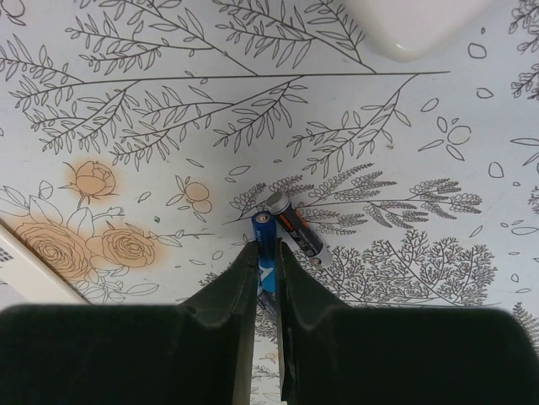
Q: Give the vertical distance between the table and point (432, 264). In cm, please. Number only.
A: 0.0
